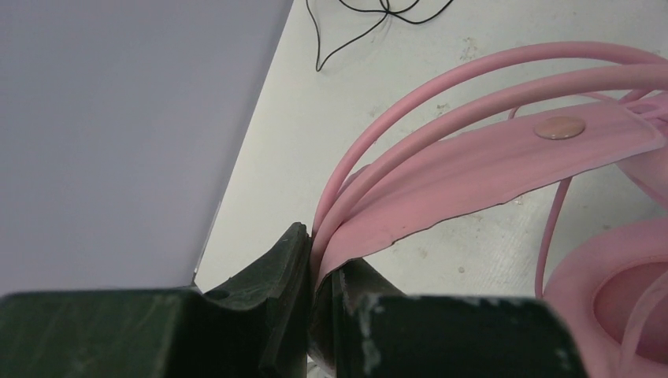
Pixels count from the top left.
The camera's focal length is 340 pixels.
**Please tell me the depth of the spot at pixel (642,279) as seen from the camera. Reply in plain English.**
It's 16.5 cm away.

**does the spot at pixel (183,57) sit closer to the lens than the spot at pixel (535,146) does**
no

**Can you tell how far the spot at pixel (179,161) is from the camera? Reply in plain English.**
60.6 cm from the camera.

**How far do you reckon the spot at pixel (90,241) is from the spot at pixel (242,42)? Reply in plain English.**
About 42.2 cm, straight-line.

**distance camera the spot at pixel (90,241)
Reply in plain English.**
The camera is 56.6 cm from the spot at pixel (90,241).

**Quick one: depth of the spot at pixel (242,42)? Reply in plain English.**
Around 57.6 cm.

